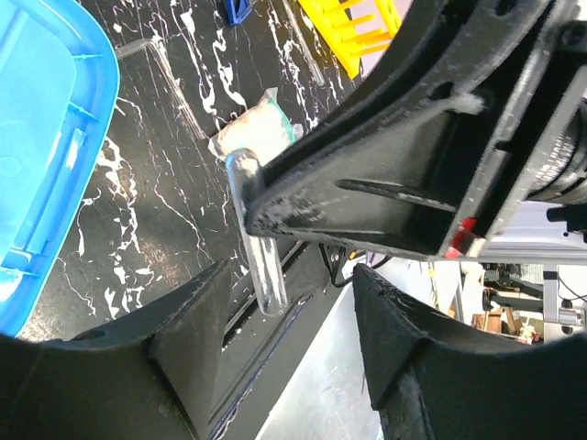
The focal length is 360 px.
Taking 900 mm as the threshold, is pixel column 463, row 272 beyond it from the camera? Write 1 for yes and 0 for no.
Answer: 1
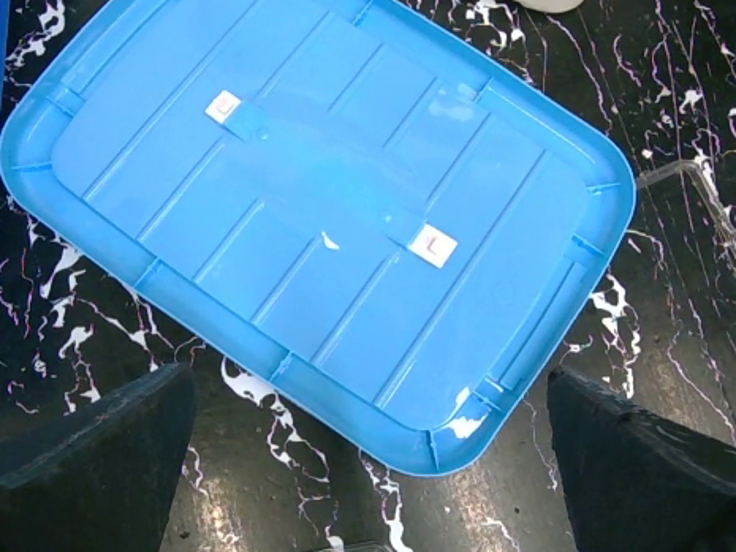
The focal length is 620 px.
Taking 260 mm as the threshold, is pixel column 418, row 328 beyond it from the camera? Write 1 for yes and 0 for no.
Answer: 1
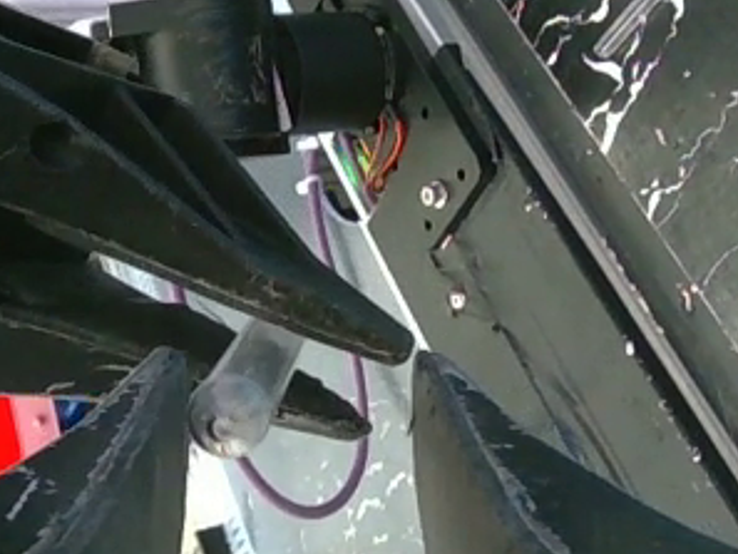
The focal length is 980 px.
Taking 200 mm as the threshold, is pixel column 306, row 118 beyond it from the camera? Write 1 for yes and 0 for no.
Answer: 1
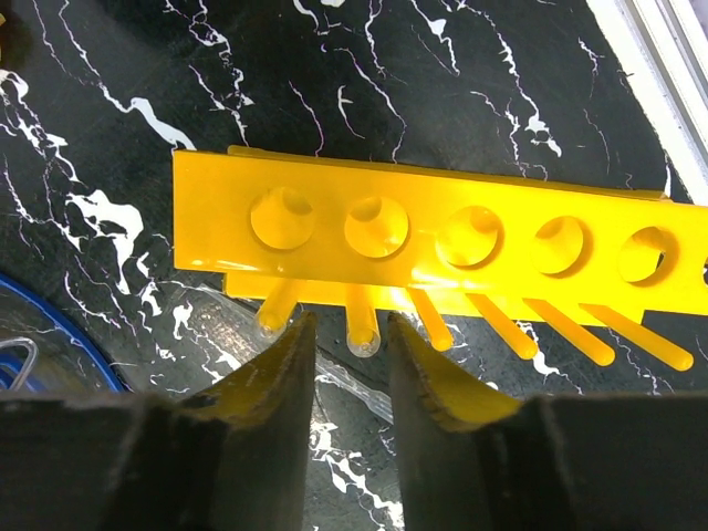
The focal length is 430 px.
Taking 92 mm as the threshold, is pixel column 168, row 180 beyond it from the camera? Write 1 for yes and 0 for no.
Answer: 1
